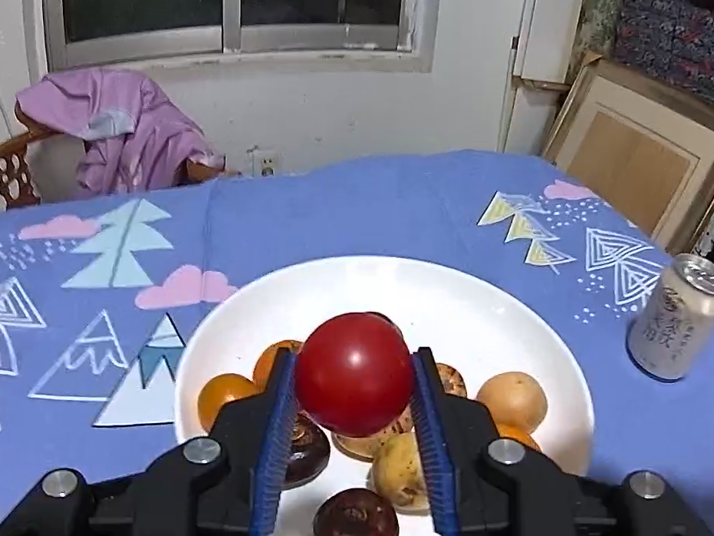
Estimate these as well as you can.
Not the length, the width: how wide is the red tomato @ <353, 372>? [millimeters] Best guess: 28 mm.
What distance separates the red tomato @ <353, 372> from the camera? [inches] Around 4.2 in.
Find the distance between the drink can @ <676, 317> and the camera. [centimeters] Roughly 29.2 cm.
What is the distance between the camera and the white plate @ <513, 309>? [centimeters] 34.0 cm or so.
